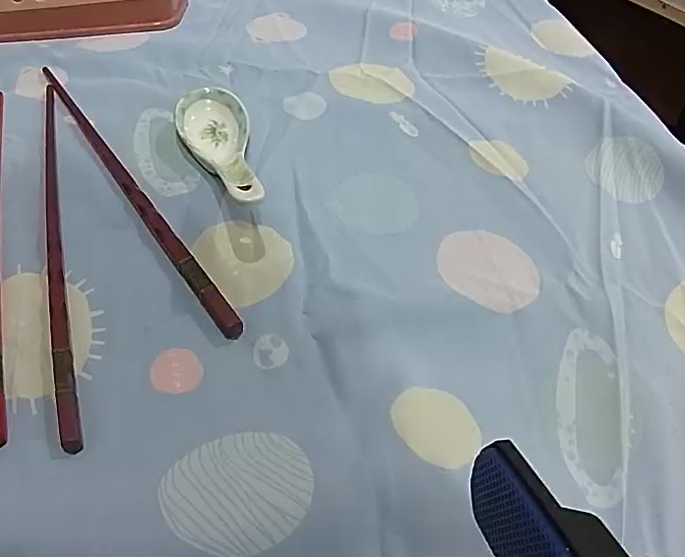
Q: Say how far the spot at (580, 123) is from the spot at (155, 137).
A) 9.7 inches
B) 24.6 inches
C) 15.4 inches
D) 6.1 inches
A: A)
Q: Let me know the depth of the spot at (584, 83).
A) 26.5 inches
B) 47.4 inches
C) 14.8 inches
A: C)
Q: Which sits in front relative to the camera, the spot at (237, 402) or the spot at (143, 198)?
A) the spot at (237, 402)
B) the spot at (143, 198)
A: A)
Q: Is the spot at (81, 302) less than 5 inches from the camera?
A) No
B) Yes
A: A)
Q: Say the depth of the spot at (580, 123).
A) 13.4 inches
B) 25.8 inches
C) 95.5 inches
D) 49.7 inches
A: A)
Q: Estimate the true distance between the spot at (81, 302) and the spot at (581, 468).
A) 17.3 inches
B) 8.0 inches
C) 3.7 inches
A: B)
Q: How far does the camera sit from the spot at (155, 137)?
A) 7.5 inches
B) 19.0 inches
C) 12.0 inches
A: C)
